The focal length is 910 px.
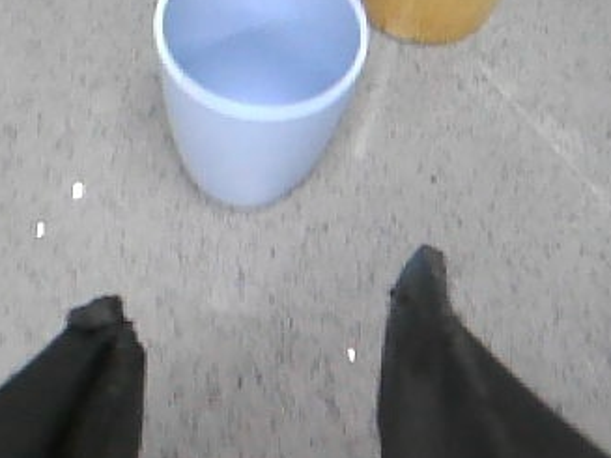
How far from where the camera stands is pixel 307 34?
0.37 m

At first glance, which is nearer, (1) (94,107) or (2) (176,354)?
(2) (176,354)

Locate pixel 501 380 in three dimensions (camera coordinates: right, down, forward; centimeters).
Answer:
(2.1, 1.6, 9.9)

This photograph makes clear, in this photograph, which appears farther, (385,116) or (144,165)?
(385,116)

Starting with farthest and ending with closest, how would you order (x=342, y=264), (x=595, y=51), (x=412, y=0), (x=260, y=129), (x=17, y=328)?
(x=595, y=51) > (x=412, y=0) > (x=342, y=264) > (x=17, y=328) > (x=260, y=129)

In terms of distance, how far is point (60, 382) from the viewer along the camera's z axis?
0.09 m

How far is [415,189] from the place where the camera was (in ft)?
1.41

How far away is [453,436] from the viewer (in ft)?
0.33

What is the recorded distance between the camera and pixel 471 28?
0.46 m

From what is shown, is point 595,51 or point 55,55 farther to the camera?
point 595,51

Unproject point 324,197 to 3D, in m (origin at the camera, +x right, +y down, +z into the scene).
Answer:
(0.009, -0.015, 0.421)

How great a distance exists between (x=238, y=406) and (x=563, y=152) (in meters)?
0.20

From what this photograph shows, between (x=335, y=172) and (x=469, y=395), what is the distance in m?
0.33

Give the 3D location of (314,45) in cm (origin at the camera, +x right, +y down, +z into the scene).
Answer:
(0.4, -7.4, 36.7)

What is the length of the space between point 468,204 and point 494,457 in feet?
1.14

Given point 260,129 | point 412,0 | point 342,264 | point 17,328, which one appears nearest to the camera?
point 260,129

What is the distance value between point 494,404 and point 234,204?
316 millimetres

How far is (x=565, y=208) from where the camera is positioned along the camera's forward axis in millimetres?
434

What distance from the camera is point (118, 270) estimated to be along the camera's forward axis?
394mm

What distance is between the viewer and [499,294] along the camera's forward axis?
1.350 ft

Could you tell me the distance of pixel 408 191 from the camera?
42.8cm

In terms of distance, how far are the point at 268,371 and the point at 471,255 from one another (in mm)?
107

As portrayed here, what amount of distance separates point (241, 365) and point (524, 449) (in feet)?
0.99
